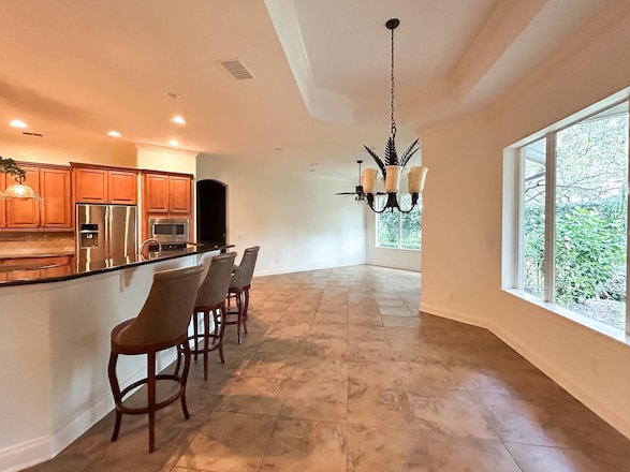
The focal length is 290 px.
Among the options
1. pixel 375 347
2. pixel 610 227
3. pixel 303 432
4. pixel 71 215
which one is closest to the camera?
pixel 303 432

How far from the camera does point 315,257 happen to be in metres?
9.13

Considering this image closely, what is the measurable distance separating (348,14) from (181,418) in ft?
11.3

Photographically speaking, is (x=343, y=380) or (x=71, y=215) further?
(x=71, y=215)

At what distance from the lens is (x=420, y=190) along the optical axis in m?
2.42

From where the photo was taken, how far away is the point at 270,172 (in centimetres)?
795

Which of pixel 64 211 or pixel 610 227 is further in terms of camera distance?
pixel 64 211

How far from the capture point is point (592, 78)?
225 cm

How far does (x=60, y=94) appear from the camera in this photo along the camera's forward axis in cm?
311

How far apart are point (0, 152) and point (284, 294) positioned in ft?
18.3

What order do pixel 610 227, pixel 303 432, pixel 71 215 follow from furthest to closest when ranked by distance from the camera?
1. pixel 71 215
2. pixel 610 227
3. pixel 303 432

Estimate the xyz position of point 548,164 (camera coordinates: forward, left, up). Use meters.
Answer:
(3.01, -2.41, 0.74)

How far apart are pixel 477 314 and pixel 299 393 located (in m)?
2.93

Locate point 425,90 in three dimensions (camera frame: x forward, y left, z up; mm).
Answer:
(3833, -1470, 1947)

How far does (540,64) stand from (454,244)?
236cm

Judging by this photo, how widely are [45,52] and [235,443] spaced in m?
3.40

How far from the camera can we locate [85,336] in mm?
1963

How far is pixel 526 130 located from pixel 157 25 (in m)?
3.59

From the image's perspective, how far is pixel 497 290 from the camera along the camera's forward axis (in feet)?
12.3

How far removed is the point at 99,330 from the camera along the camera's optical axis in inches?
82.2

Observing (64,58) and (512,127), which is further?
(512,127)

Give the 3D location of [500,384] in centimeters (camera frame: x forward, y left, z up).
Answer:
(261, -164, -132)

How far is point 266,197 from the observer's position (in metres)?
7.92
